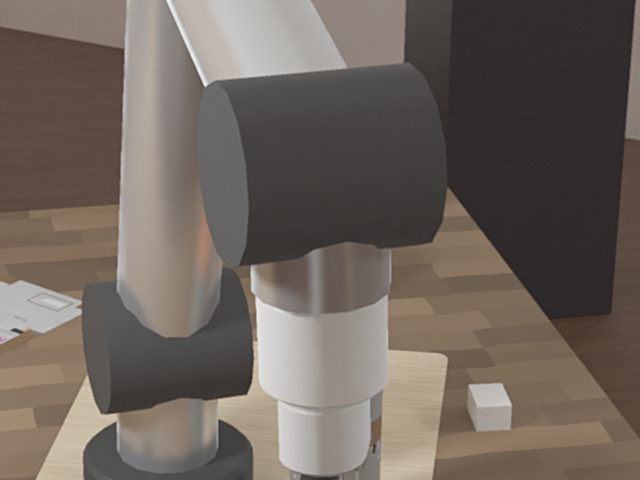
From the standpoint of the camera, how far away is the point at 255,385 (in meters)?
1.708

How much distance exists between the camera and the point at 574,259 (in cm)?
342.8

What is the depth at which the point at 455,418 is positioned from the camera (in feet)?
5.449

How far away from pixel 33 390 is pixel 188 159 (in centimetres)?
41.1

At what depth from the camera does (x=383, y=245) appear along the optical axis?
1.059 meters

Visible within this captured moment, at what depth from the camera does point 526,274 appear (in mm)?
3419

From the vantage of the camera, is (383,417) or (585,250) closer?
(383,417)

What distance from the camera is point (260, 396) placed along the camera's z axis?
169.0 cm

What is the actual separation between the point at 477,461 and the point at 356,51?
3010 millimetres

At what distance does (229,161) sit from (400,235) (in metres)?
0.099

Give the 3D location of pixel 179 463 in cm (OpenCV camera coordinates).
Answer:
(-10.5, 16.7, 149.7)

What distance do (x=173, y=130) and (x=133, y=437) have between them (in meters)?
0.271

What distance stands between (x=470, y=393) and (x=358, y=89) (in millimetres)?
663

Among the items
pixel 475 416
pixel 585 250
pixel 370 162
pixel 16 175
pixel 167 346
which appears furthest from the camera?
pixel 16 175

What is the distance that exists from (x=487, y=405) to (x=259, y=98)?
2.188 ft

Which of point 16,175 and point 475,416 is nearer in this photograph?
point 475,416

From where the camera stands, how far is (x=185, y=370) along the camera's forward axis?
1.456 metres

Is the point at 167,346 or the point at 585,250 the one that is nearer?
the point at 167,346

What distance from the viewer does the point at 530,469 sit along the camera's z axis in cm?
158.5

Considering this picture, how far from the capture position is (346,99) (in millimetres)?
1033

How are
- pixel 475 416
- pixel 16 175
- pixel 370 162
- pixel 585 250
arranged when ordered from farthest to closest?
1. pixel 16 175
2. pixel 585 250
3. pixel 475 416
4. pixel 370 162

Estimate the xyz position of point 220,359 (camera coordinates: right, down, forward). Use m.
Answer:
(-0.072, 0.087, 1.462)

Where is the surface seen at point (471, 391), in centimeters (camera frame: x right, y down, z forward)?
(12.5, 12.5, 165.8)
